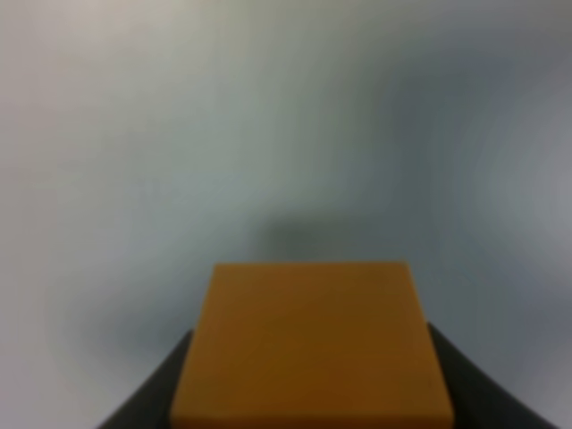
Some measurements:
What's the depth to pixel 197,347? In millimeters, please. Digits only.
102

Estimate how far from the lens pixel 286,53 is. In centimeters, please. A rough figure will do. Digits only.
13

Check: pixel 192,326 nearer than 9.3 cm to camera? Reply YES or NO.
NO

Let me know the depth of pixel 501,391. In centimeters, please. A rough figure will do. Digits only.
10

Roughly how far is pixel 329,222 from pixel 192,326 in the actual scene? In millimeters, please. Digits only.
51

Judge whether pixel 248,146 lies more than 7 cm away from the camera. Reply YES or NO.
YES

